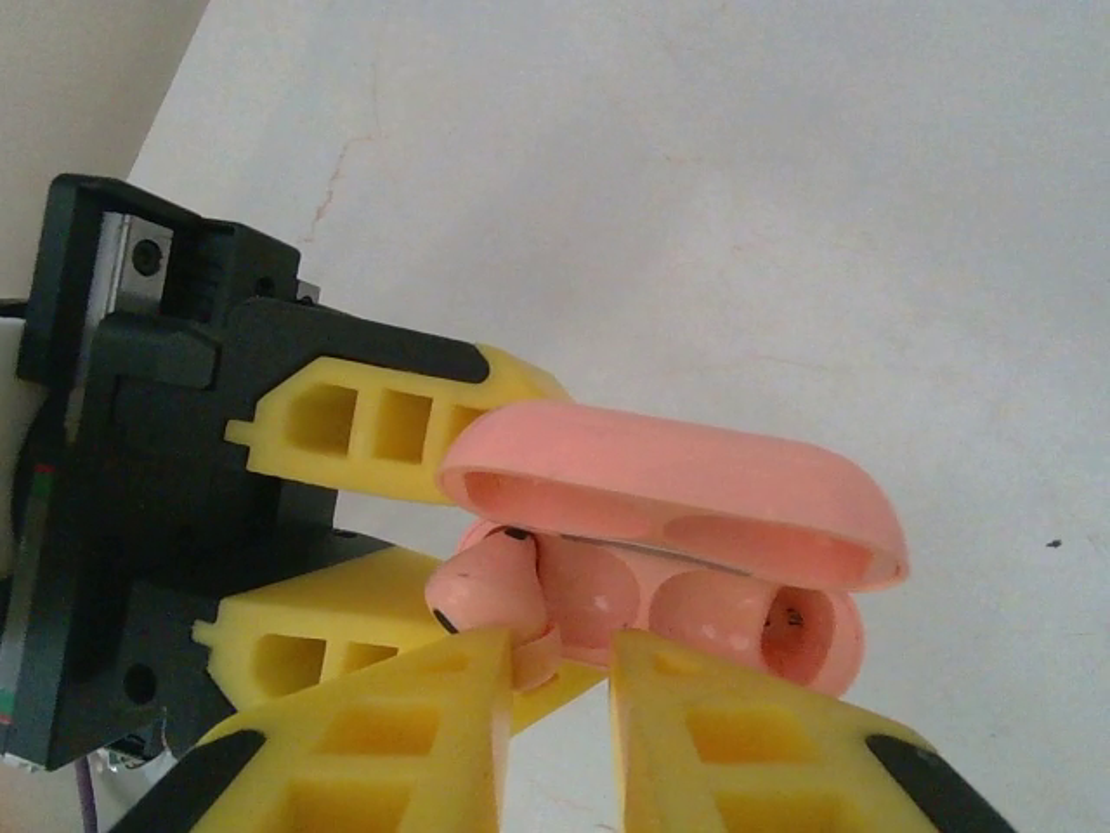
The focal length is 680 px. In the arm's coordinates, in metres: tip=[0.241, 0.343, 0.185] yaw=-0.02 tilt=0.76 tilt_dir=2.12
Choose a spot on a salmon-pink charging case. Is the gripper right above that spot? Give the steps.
Salmon-pink charging case: pixel (722, 542)
Spot straight below the gripper: (562, 659)
Error right in the picture ≈ 0.021 m
Error up in the picture ≈ 0.016 m
Picture right, in the arm's axes = (cos(yaw), sin(yaw)) = (cos(-0.02), sin(-0.02)) = (1.000, -0.020)
Picture up, in the arm's axes = (-sin(yaw), cos(yaw)) = (0.020, 1.000)
Move = error right × picture right + error up × picture up = 0.021 × (1.000, -0.020) + 0.016 × (0.020, 1.000) = (0.021, 0.016) m
New position = tip + move = (0.241, 0.343) + (0.021, 0.016) = (0.262, 0.359) m
Length of the move = √(0.021² + 0.016²) = 0.026 m
Lined up (within 0.02 m)? 0.026 ≥ 0.02, so no
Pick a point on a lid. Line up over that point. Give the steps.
Lid: pixel (765, 507)
Spot straight below the gripper: (562, 659)
Error right in the picture ≈ 0.030 m
Error up in the picture ≈ 0.021 m
Picture right, in the arm's axes = (cos(yaw), sin(yaw)) = (cos(-0.02), sin(-0.02)) = (1.000, -0.020)
Picture up, in the arm's axes = (-sin(yaw), cos(yaw)) = (0.020, 1.000)
Move = error right × picture right + error up × picture up = 0.030 × (1.000, -0.020) + 0.021 × (0.020, 1.000) = (0.030, 0.020) m
New position = tip + move = (0.241, 0.343) + (0.030, 0.020) = (0.271, 0.363) m
Length of the move = √(0.030² + 0.020²) = 0.036 m
Lined up already (within 0.02 m)? 0.036 ≥ 0.02, so no
